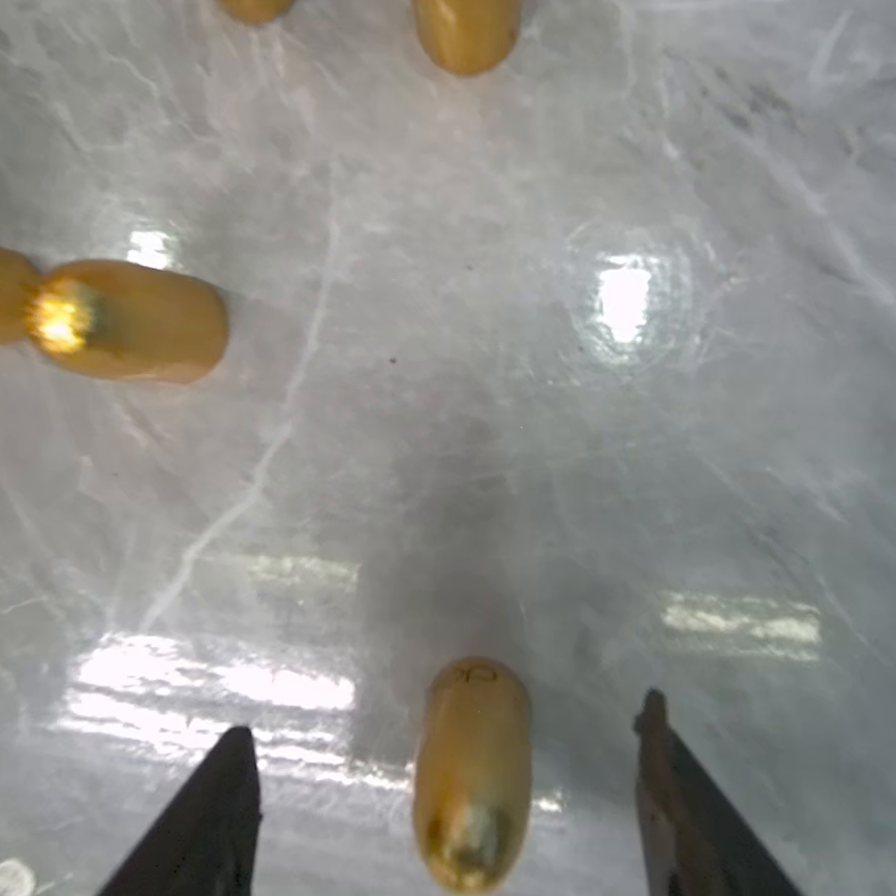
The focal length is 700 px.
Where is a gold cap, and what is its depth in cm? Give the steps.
Pixel: (472, 783)
Edge pixels: (464, 894), (485, 658)
Apparent span = √((485 - 464)² + (894 - 658)²) = 237 px
Physical span ≈ 3.6 cm
Depth = focal length · physical span / apparent span = 700 · 3.6 / 237 = 10.6 cm
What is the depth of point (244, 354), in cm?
13.5
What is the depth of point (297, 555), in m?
0.133
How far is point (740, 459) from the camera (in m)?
0.125
